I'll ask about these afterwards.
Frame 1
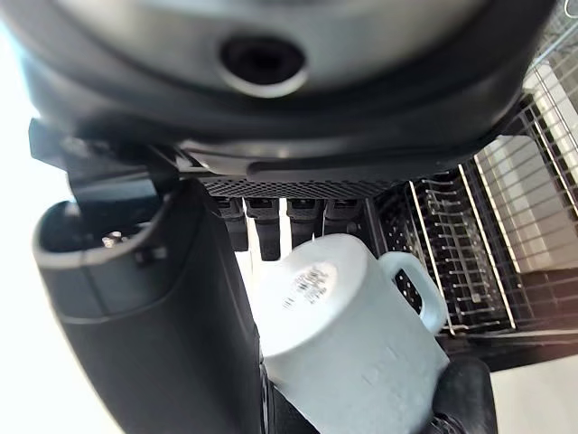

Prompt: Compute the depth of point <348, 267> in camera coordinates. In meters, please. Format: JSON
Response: {"value_m": 0.114}

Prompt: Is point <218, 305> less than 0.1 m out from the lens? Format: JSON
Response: {"value": true}

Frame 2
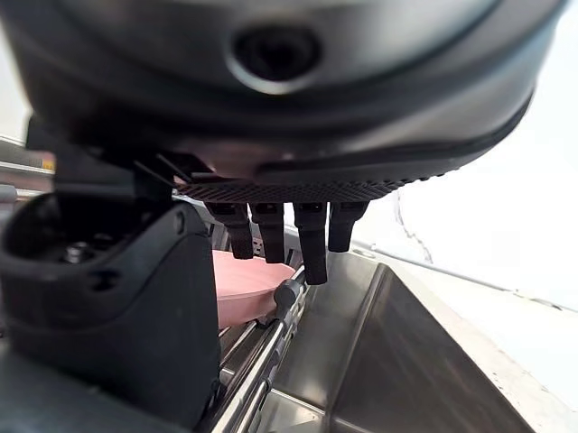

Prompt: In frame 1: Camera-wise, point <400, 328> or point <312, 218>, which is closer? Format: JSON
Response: {"value": "point <400, 328>"}

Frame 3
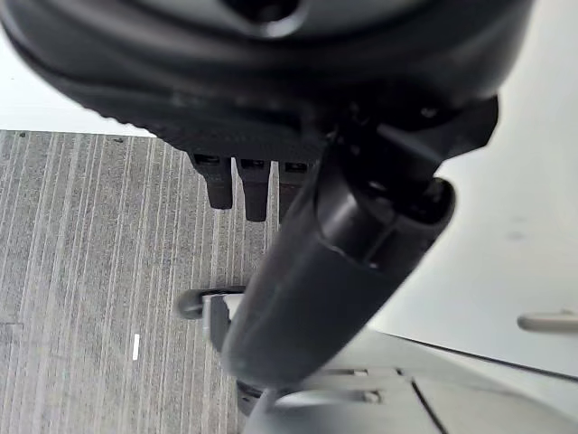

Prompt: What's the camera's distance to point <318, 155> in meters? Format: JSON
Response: {"value_m": 0.069}

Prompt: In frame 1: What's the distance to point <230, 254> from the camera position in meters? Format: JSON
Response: {"value_m": 0.074}

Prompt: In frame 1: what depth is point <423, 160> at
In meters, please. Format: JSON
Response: {"value_m": 0.062}

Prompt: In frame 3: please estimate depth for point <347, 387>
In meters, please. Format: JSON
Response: {"value_m": 0.075}

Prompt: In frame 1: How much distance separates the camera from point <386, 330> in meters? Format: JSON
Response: {"value_m": 0.113}

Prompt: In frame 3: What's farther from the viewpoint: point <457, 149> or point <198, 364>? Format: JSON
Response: {"value": "point <198, 364>"}

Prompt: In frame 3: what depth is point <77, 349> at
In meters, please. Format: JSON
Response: {"value_m": 0.537}

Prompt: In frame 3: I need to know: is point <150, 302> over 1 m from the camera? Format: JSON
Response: {"value": false}

